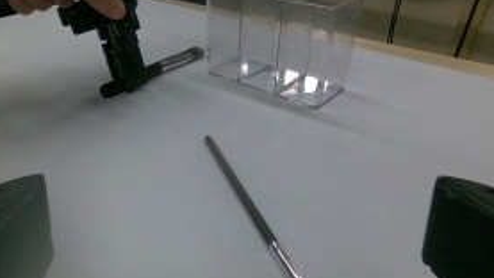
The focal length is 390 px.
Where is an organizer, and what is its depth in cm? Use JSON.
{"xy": [284, 6], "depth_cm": 30.5}
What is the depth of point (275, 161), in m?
0.27
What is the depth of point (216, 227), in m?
0.22
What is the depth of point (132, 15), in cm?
31.4
